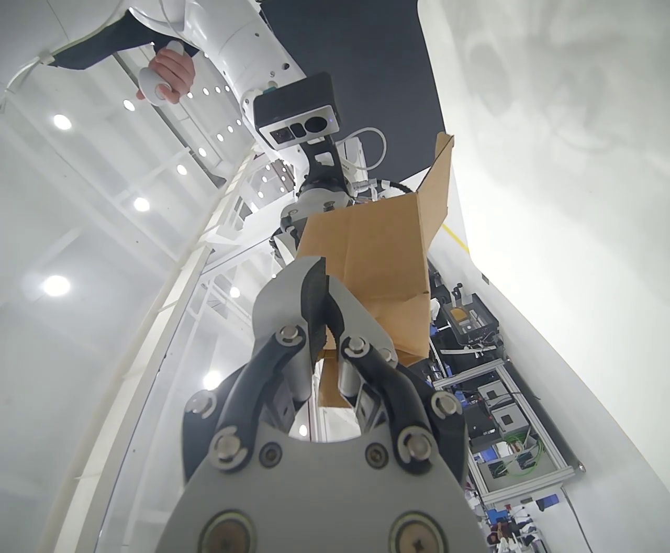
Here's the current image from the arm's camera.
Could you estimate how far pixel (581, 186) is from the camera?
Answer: Maybe 25.7cm.
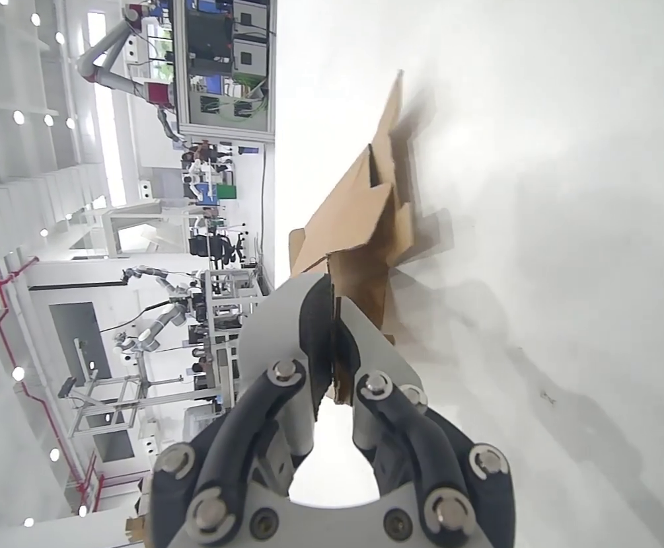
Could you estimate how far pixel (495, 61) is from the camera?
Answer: Maybe 11.4cm.
